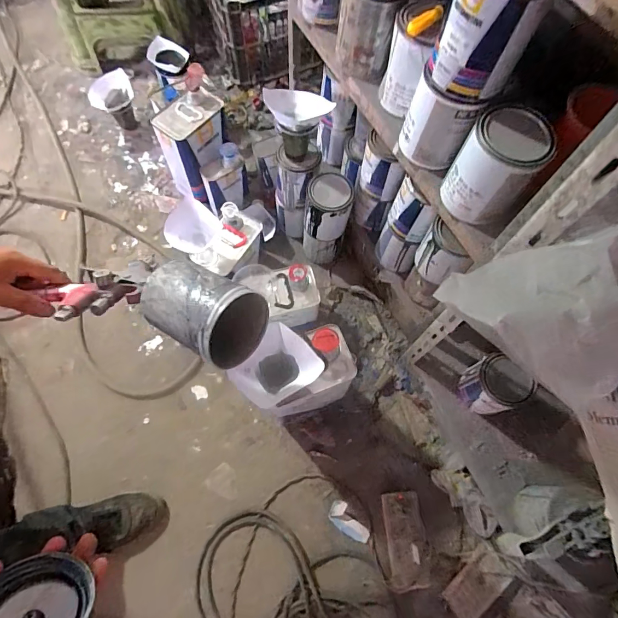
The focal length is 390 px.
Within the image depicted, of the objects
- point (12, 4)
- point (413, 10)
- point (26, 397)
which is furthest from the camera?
point (12, 4)

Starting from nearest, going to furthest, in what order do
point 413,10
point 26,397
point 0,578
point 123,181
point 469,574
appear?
point 0,578, point 413,10, point 469,574, point 26,397, point 123,181

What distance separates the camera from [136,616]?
0.804 metres

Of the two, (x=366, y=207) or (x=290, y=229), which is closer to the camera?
(x=366, y=207)

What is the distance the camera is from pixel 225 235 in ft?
3.184

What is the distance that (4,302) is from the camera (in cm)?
41.1

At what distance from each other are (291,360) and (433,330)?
0.303m

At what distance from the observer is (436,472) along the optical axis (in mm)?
879

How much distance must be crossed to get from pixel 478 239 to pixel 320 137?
0.638m

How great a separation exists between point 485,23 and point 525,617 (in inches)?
41.77

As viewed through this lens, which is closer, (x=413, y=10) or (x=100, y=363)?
(x=413, y=10)

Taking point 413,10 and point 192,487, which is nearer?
point 413,10

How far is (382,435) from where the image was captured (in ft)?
3.109

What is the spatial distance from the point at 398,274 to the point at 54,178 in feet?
3.578

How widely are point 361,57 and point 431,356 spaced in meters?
0.635

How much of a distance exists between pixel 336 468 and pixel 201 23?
4.918ft

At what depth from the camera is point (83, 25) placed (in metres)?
1.221

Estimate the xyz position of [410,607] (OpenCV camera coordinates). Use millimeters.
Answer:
(212, 619, 801)

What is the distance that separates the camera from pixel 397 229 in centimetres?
84.3

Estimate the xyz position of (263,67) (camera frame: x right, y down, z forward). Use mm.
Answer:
(-156, -836, 1336)

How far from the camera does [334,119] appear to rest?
38.08 inches

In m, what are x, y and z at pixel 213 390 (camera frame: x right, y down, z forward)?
(-0.240, 0.204, 0.972)

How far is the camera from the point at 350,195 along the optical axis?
2.935 feet
